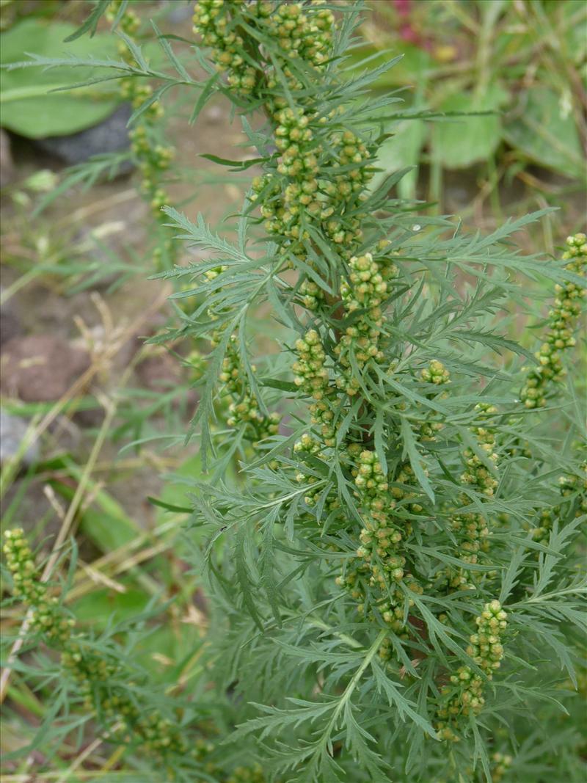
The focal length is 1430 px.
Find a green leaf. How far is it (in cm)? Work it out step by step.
Position in the image: (468, 129)
Edge pixels: (442, 165), (499, 86)
Span in the image = sqrt((499 - 442)^2 + (165 - 86)^2) = 97 px
Actual span ≈ 4.7 cm
Depth = focal length * actual span / span in the image = 1430 * 4.7 / 97 = 69.3 cm
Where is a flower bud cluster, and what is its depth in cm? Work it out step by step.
Position in the image: (378, 545)
Edge pixels: (366, 449), (396, 632)
Span in the image = sqrt((396 - 366)^2 + (632 - 449)^2) = 185 px
Actual span ≈ 4.6 cm
Depth = focal length * actual span / span in the image = 1430 * 4.6 / 185 = 35.6 cm
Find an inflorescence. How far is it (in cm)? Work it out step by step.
Position in the image: (467, 677)
Edge pixels: (445, 738), (501, 607)
Span in the image = sqrt((501 - 445)^2 + (738 - 607)^2) = 142 px
Actual span ≈ 3.6 cm
Depth = focal length * actual span / span in the image = 1430 * 3.6 / 142 = 36.3 cm
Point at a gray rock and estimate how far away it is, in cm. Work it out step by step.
Position in the image: (92, 140)
Edge pixels: (43, 151), (128, 130)
Span in the image = sqrt((128 - 43)^2 + (151 - 130)^2) = 88 px
Actual span ≈ 4.4 cm
Depth = focal length * actual span / span in the image = 1430 * 4.4 / 88 = 71.5 cm
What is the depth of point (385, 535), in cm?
35.2
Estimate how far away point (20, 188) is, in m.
0.702
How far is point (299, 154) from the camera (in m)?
0.331
